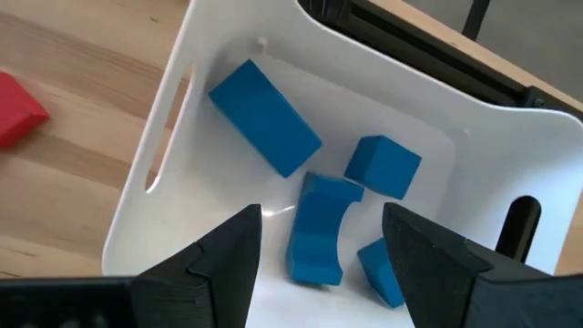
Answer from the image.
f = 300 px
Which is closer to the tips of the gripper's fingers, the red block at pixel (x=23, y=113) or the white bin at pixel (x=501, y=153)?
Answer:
the white bin
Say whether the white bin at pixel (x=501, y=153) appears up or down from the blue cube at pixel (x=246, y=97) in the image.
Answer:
down
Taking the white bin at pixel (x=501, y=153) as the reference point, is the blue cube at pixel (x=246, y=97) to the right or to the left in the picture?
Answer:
left
